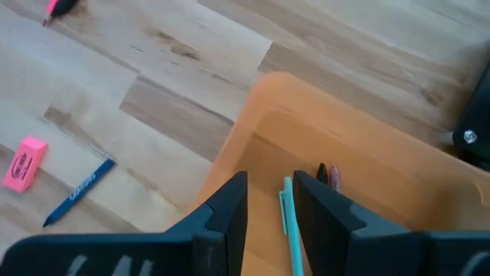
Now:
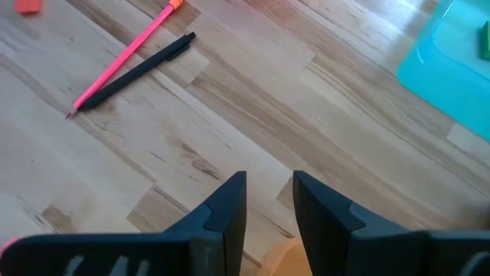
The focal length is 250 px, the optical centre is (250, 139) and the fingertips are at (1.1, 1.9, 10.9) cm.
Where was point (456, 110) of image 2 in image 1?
out of view
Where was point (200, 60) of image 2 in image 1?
out of view
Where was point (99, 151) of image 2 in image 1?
[81, 52]
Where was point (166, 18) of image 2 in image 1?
out of view
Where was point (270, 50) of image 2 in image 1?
out of view
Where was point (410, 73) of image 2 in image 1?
out of view
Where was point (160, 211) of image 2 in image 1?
[149, 97]
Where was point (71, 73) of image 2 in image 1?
out of view
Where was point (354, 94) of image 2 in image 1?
out of view
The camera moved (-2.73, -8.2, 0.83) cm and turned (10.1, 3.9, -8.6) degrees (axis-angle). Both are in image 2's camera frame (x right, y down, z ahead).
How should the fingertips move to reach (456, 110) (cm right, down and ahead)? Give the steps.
Same point in image 1: out of view, so can't triangulate
Depth by eye ~ 26.3 cm
Right of the camera ~ 22.0 cm
Down from the camera ~ -3.0 cm
From the fingertips = (right, down, depth) - fingertips = (22.0, -3.0, 26.3) - (1.1, 1.9, 10.9) = (20.9, -4.9, 15.4) cm
Would closing now pinch that exact spot? no
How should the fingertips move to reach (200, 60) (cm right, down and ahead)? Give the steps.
Same point in image 1: out of view, so can't triangulate
Depth by eye ~ 27.7 cm
Right of the camera = (x - centre x) * depth / focal length = (200 - 250) * 27.7 / 250 = -5.5 cm
Down from the camera = (y - centre y) * depth / focal length = (60 - 139) * 27.7 / 250 = -8.8 cm
From the fingertips = (right, down, depth) - fingertips = (-5.5, -8.8, 27.7) - (1.1, 1.9, 10.9) = (-6.6, -10.7, 16.8) cm
Would closing now pinch that exact spot? no
